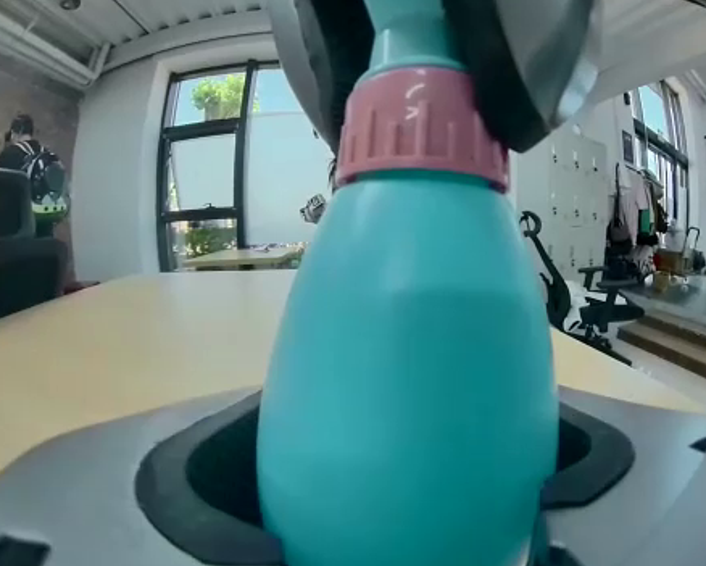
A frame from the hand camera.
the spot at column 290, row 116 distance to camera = 2.1 m
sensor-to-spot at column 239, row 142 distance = 2.1 m
